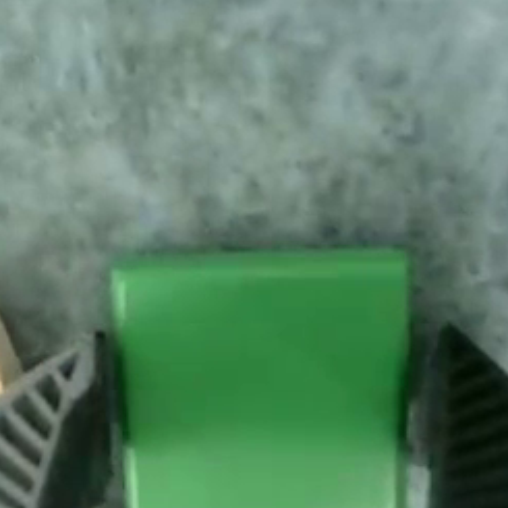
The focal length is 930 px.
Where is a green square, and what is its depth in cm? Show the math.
Location: (262, 361)
Edges: (124, 395), (403, 386)
Size in pixels = sqrt((403 - 124)^2 + (395 - 386)^2) = 279 px
Real size: about 3.5 cm
Distance = focal length * real size / size in pixels = 930 * 3.5 / 279 = 11.7 cm
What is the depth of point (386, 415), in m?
0.12
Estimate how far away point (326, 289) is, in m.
0.11
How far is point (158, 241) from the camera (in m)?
0.12
